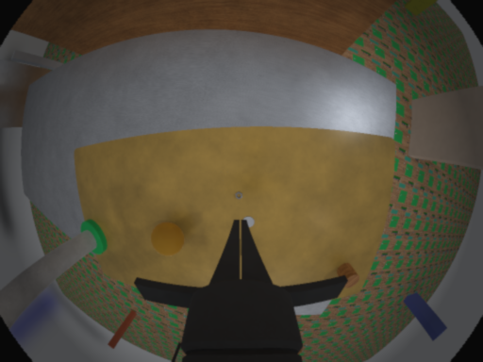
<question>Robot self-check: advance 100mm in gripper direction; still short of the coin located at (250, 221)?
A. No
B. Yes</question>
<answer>A</answer>
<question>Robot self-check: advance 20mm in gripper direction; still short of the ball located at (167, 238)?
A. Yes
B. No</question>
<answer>A</answer>
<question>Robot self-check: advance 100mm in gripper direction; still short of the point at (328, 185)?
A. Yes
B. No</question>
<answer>B</answer>
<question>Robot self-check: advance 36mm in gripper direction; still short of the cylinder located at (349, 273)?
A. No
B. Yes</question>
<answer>A</answer>
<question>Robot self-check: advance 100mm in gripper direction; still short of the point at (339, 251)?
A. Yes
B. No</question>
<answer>B</answer>
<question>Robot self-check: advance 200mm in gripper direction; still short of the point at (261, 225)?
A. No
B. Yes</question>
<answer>A</answer>
